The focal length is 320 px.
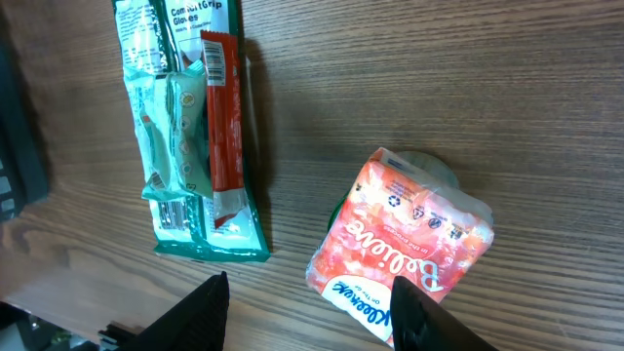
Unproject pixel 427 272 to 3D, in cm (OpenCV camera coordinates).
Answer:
(4.7, 3.9, 12.5)

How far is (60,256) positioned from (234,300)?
352mm

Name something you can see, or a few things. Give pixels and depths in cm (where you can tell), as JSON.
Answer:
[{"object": "red bar wrapper", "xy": [223, 116], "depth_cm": 24.6}, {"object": "clear packet", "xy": [172, 136]}, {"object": "pink Kleenex tissue pack", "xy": [400, 234], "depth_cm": 12.5}]

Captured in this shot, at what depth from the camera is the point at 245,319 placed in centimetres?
34.8

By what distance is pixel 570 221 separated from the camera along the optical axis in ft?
0.630

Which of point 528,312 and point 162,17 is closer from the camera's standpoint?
point 528,312

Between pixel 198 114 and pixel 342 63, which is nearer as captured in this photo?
pixel 342 63

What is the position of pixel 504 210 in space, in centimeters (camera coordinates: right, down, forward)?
(12.9, 2.3, 20.6)

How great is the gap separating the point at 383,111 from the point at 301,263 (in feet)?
0.511

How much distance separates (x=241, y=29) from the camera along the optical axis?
0.254m

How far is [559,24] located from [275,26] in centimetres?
17.9

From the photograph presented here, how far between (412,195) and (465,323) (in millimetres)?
179

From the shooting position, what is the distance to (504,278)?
218 mm

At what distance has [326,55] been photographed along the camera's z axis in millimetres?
230

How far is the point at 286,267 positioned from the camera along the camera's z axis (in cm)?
30.1

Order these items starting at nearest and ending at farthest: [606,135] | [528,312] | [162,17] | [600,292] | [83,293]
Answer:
1. [606,135]
2. [600,292]
3. [528,312]
4. [162,17]
5. [83,293]

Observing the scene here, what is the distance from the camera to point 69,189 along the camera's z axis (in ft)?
1.425

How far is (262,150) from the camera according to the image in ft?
0.906
